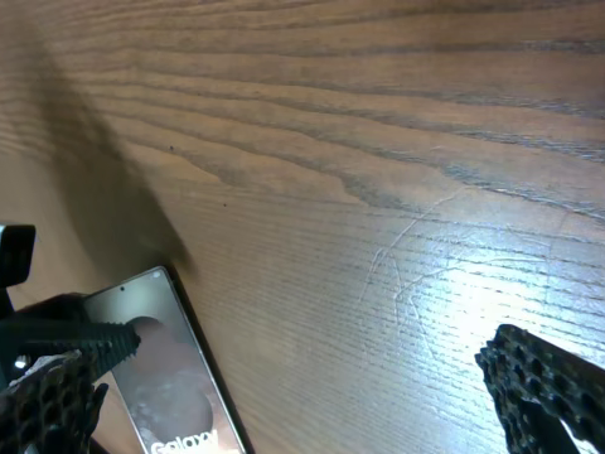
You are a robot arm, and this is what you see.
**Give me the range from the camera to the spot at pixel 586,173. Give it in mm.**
Roughly 132 mm

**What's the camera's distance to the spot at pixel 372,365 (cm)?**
Roughly 20.5 cm

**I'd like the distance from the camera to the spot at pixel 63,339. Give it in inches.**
Roughly 8.9 in

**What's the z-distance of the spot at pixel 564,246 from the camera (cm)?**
Roughly 14.2 cm

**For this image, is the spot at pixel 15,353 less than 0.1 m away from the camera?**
No

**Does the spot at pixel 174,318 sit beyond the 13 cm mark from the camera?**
Yes

